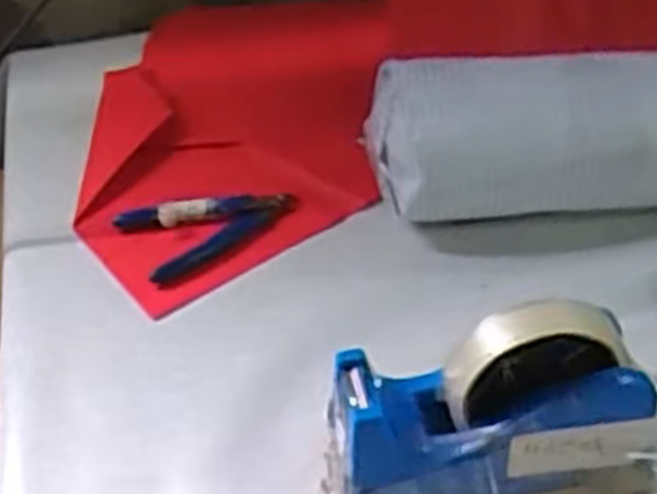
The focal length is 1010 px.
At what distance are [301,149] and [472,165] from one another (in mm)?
290

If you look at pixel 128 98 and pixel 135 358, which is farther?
pixel 128 98

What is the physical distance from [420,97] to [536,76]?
3.14 inches

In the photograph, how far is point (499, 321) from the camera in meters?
0.469

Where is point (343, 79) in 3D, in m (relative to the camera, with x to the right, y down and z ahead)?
(0.013, -0.142, 0.850)

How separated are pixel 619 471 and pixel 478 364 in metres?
0.105

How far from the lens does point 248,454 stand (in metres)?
0.554

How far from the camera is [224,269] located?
668 mm

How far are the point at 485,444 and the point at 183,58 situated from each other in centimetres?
48.4

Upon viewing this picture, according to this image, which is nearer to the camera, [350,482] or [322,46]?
[350,482]

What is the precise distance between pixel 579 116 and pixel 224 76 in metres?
0.339

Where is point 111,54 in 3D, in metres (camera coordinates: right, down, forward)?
(-0.188, -0.167, 0.871)

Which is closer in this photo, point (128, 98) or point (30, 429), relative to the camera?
point (30, 429)

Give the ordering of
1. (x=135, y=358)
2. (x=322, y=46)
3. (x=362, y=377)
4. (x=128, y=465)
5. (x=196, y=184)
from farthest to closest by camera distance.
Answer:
1. (x=322, y=46)
2. (x=196, y=184)
3. (x=135, y=358)
4. (x=128, y=465)
5. (x=362, y=377)

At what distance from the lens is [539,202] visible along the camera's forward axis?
25.91 inches

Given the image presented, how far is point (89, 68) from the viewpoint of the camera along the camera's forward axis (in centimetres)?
85.6

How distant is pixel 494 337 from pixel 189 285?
251 mm

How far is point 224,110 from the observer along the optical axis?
888 millimetres

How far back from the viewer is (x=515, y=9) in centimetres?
79.9

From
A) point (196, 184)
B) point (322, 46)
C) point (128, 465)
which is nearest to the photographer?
point (128, 465)

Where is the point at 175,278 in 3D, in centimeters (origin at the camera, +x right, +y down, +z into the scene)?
(-9.9, 2.0, 65.4)

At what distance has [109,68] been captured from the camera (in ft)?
2.831

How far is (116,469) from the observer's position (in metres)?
0.550
